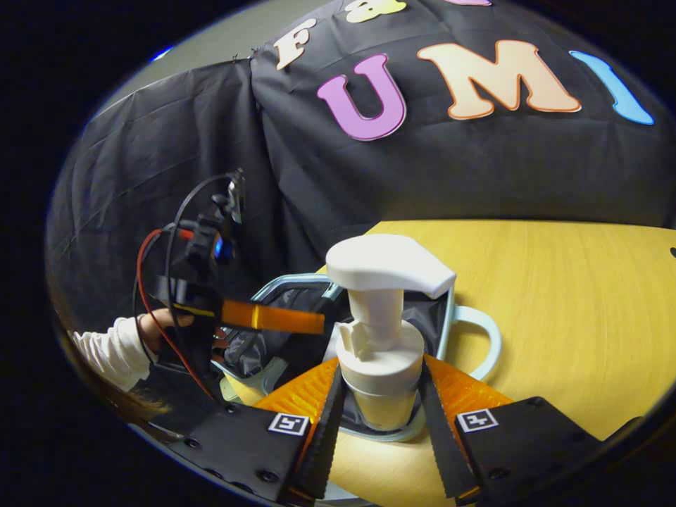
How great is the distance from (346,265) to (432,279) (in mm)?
31

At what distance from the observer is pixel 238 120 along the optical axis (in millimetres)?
755

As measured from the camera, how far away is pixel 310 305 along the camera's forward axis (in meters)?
0.49

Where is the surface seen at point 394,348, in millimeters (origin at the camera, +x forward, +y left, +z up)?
(97, -25, -52)

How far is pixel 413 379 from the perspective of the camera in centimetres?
9.6

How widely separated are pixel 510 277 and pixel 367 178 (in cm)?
55.3

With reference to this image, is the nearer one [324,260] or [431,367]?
[431,367]

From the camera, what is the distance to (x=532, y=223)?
436 millimetres

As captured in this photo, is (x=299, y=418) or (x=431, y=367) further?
(x=431, y=367)

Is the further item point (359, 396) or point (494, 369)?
point (494, 369)

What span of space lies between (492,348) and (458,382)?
0.17 metres

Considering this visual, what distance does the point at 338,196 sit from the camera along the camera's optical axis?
2.756 feet

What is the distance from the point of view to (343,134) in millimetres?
650

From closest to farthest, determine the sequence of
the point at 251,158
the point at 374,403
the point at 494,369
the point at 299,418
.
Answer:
the point at 299,418 → the point at 374,403 → the point at 494,369 → the point at 251,158

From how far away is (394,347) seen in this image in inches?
3.82

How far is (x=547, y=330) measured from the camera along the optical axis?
203 mm

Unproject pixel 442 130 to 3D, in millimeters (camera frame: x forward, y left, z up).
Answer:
(461, -252, 372)

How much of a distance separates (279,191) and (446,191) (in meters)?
0.72

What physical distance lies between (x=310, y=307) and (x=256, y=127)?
2.931 feet

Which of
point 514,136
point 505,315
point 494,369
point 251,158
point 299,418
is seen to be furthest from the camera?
point 251,158

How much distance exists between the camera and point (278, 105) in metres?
0.72

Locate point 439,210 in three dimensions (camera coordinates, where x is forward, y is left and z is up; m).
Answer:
(0.625, -0.302, 0.153)

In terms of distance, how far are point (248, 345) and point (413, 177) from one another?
657 millimetres
